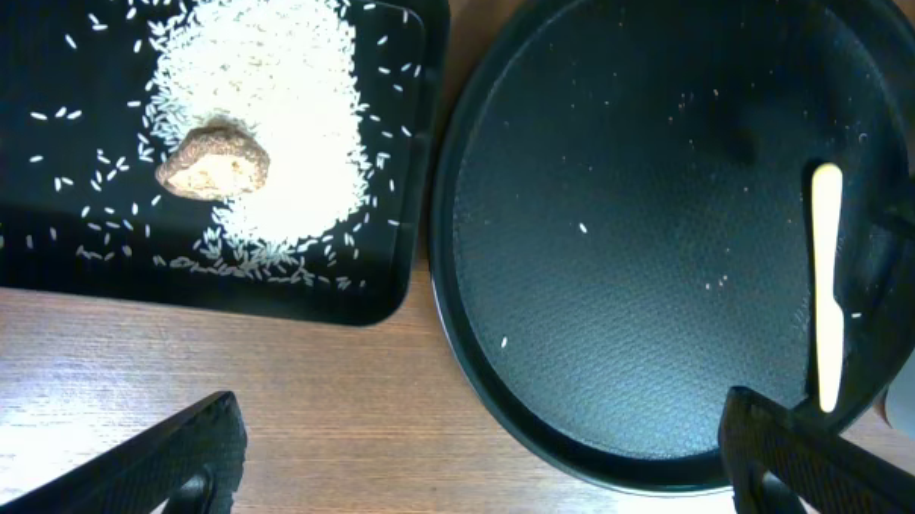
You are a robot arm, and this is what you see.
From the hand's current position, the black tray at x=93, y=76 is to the left.
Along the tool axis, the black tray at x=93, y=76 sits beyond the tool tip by 198 mm.
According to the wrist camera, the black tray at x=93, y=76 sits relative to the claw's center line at 38 mm up.
